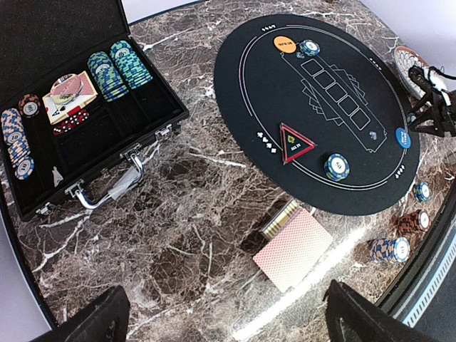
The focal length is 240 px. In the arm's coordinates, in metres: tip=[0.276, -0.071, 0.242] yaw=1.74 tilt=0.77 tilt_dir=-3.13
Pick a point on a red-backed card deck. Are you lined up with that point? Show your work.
Red-backed card deck: at (288, 256)
Spot straight below the gripper: (201, 270)
Offset right in the picture ≈ 0.110 m
Offset up in the picture ≈ 0.014 m
Picture right, in the arm's axes = (cos(yaw), sin(yaw)) = (cos(1.74), sin(1.74)) = (-0.168, 0.986)
Picture up, in the arm's axes = (-sin(yaw), cos(yaw)) = (-0.986, -0.168)
Move = offset right × picture right + offset up × picture up = 0.110 × (-0.168, 0.986) + 0.014 × (-0.986, -0.168) = (-0.032, 0.106) m
Goal = tip + move = (0.276, -0.071) + (-0.032, 0.106) = (0.244, 0.035) m
Length of the move = √((-0.032)² + 0.106²) = 0.111 m
Lined up (within 0.02 m)? 0.111 ≥ 0.02, so no
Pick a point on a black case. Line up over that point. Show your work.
Black case: at (50, 38)
Spot straight below the gripper: (201, 270)
Offset right in the picture ≈ -0.265 m
Offset up in the picture ≈ 0.328 m
Picture right, in the arm's axes = (cos(yaw), sin(yaw)) = (cos(1.74), sin(1.74)) = (-0.168, 0.986)
Picture up, in the arm's axes = (-sin(yaw), cos(yaw)) = (-0.986, -0.168)
Move = offset right × picture right + offset up × picture up = -0.265 × (-0.168, 0.986) + 0.328 × (-0.986, -0.168) = (-0.279, -0.316) m
Goal = tip + move = (0.276, -0.071) + (-0.279, -0.316) = (-0.003, -0.387) m
Length of the move = √((-0.279)² + (-0.316)²) = 0.422 m
Lined up already (within 0.02 m)? 0.422 ≥ 0.02, so no
